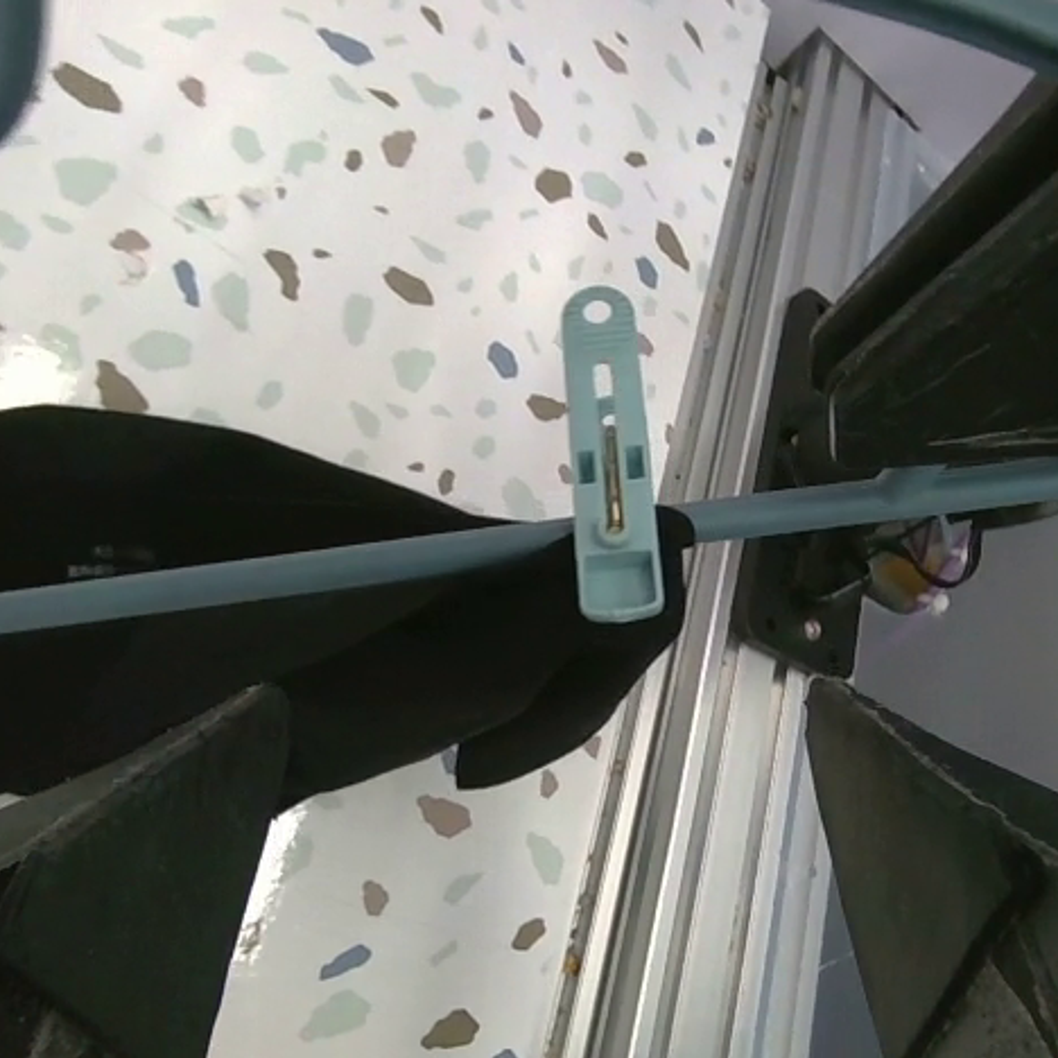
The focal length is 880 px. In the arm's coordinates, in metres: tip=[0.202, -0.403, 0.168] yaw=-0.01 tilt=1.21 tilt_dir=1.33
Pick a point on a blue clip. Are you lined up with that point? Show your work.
Blue clip: at (613, 487)
Spot straight below the gripper: (301, 753)
Gap right in the image: about -0.003 m
Gap up in the image: about 0.029 m
Image right, in the arm's axes = (cos(yaw), sin(yaw)) = (cos(-0.01), sin(-0.01)) = (1.000, -0.010)
Image up, in the arm's axes = (-sin(yaw), cos(yaw)) = (0.010, 1.000)
Move = gap right * image right + gap up * image up = -0.003 * (1.000, -0.010) + 0.029 * (0.010, 1.000) = (-0.003, 0.029) m
Goal = tip + move = (0.202, -0.403) + (-0.003, 0.029) = (0.199, -0.374) m
Distance to move = sqrt((-0.003)^2 + 0.029^2) = 0.029 m
Lined up (within 0.02 m)? 0.029 >= 0.02, so no
